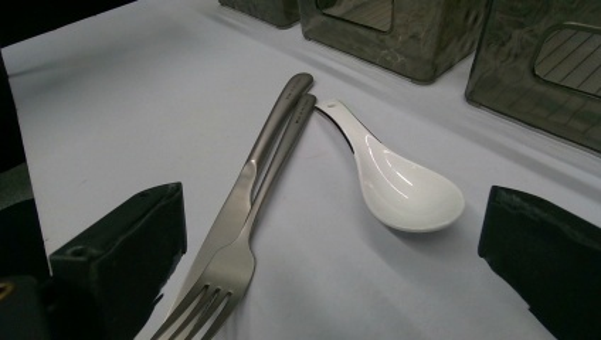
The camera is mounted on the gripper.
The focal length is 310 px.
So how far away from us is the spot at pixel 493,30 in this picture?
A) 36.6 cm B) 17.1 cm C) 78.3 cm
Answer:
B) 17.1 cm
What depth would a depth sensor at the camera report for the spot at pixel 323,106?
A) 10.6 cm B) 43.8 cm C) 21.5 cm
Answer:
C) 21.5 cm
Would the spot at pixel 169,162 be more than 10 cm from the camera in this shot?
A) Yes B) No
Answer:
A) Yes
